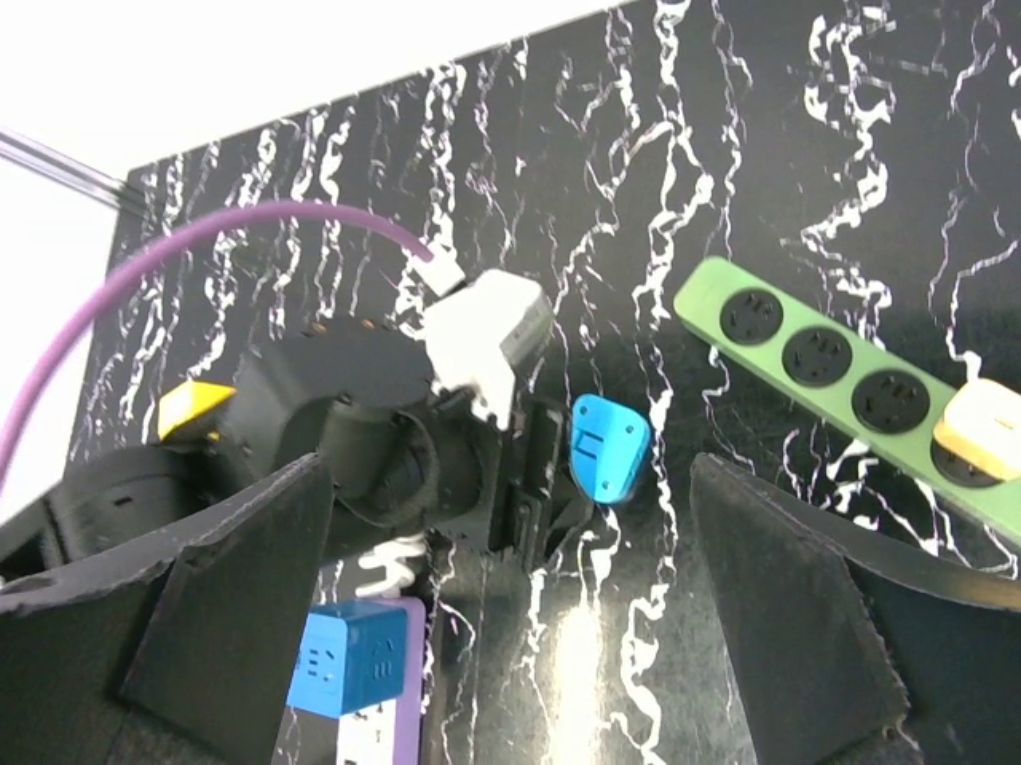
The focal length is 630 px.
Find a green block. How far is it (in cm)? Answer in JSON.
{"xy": [994, 506], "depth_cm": 30.5}
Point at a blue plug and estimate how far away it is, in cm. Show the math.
Location: (611, 437)
Edges: (607, 503), (612, 402)
Apparent size = sqrt((612 - 607)^2 + (503 - 402)^2) = 101 px
Actual size ≈ 6.6 cm
Distance = focal length * actual size / apparent size = 630 * 6.6 / 101 = 41.2 cm
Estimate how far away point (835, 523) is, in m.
0.099
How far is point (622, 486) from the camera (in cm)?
40.7
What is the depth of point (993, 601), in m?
0.063
